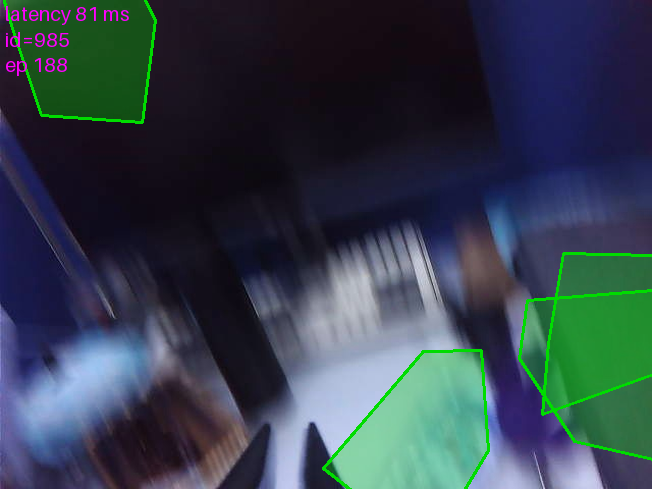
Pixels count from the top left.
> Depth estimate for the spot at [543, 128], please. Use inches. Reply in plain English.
The spot at [543, 128] sits 25.7 in from the camera.
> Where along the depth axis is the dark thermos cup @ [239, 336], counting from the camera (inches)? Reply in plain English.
Seen from the camera, the dark thermos cup @ [239, 336] lies at a depth of 20.4 in.
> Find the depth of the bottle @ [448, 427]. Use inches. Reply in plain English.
The depth of the bottle @ [448, 427] is 17.8 in.
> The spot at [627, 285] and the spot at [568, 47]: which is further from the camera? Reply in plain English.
For the spot at [627, 285] versus the spot at [568, 47], the deeper object is the spot at [568, 47].
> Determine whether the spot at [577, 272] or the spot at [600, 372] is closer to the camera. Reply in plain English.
Checking the spot at [577, 272] against the spot at [600, 372], the one with less depth is the spot at [600, 372].
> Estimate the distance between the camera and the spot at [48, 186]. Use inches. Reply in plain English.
Along the camera's viewing axis, the spot at [48, 186] is 26.3 in out.
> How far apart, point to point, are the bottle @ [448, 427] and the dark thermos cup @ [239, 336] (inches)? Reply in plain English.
A string stretched from the bottle @ [448, 427] to the dark thermos cup @ [239, 336] would measure 9.4 in.
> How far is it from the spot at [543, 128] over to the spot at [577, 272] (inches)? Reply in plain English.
The straight-line distance between the spot at [543, 128] and the spot at [577, 272] is 11.5 in.
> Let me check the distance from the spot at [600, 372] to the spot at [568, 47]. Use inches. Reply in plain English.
The spot at [600, 372] and the spot at [568, 47] sit about 17.6 in from each other.
